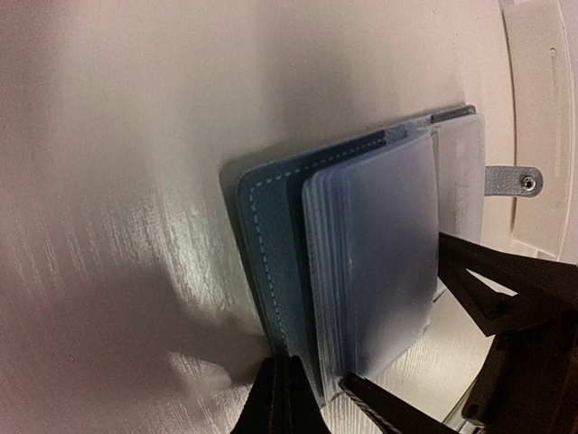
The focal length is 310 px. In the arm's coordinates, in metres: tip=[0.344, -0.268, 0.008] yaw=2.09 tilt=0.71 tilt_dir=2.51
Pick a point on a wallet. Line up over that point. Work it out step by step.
Wallet: at (271, 236)
Going straight down, the gripper lands at: (272, 365)
Error right in the picture ≈ -0.005 m
Error up in the picture ≈ 0.048 m
Picture right, in the arm's axes = (cos(yaw), sin(yaw)) = (cos(2.09), sin(2.09)) = (-0.496, 0.868)
Picture up, in the arm's axes = (-sin(yaw), cos(yaw)) = (-0.868, -0.496)
Move = error right · picture right + error up · picture up = -0.005 · (-0.496, 0.868) + 0.048 · (-0.868, -0.496) = (-0.039, -0.028) m
Target = tip + move = (0.344, -0.268) + (-0.039, -0.028) = (0.305, -0.296) m
Distance to move = √((-0.039)² + (-0.028)²) = 0.048 m
Already lined up (within 0.02 m)? 0.048 ≥ 0.02, so no
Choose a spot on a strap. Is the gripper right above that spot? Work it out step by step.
Strap: at (514, 181)
Going straight down, the gripper lands at: (272, 365)
Error right in the picture ≈ 0.148 m
Error up in the picture ≈ 0.060 m
Picture right, in the arm's axes = (cos(yaw), sin(yaw)) = (cos(2.09), sin(2.09)) = (-0.496, 0.868)
Picture up, in the arm's axes = (-sin(yaw), cos(yaw)) = (-0.868, -0.496)
Move = error right · picture right + error up · picture up = 0.148 · (-0.496, 0.868) + 0.060 · (-0.868, -0.496) = (-0.125, 0.099) m
Target = tip + move = (0.344, -0.268) + (-0.125, 0.099) = (0.219, -0.169) m
Distance to move = √((-0.125)² + 0.099²) = 0.159 m
Lined up (within 0.02 m)? 0.159 ≥ 0.02, so no
